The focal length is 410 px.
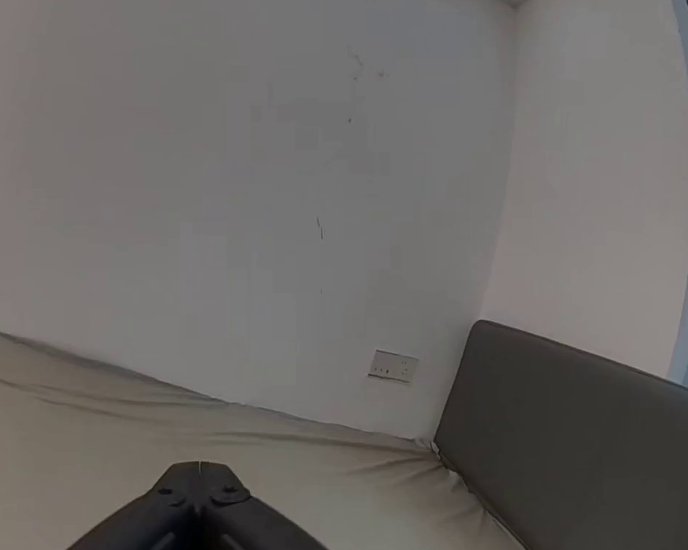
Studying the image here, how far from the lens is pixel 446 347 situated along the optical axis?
5.052 feet

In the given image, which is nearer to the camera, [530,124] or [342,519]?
[342,519]

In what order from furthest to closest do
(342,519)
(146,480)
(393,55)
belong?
1. (393,55)
2. (342,519)
3. (146,480)

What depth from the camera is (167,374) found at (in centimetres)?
127.0

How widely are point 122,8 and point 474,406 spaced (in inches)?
72.95

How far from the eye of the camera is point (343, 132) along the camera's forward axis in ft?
4.55

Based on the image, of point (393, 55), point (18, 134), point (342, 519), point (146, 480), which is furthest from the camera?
point (393, 55)

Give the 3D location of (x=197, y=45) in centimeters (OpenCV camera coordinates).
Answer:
(-45.1, -80.7, 123.3)

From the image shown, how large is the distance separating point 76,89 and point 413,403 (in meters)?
1.67

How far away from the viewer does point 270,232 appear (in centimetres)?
133.8

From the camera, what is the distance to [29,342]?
43.95 inches

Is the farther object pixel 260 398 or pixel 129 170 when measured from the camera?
pixel 260 398

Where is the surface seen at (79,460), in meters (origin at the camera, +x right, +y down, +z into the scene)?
(-0.526, 0.398, 0.676)

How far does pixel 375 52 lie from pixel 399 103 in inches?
8.18

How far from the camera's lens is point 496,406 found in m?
1.24

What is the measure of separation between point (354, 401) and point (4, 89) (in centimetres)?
173.5

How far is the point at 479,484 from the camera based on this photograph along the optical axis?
1169mm

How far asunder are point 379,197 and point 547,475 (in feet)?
3.28

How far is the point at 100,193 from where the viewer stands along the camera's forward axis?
1174 mm

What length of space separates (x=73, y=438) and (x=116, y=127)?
1001mm

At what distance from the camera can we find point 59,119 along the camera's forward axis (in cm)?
111.2

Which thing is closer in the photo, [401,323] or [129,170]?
[129,170]

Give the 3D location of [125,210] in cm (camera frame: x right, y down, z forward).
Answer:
(-69.7, -22.0, 120.2)
